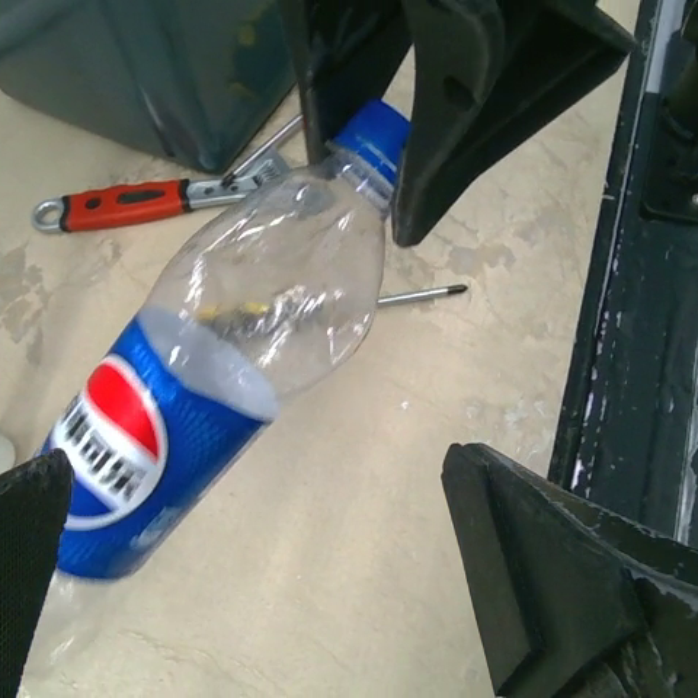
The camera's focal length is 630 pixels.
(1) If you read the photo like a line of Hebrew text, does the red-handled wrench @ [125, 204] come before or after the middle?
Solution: after
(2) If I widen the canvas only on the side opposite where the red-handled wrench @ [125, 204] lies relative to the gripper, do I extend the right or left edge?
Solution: right
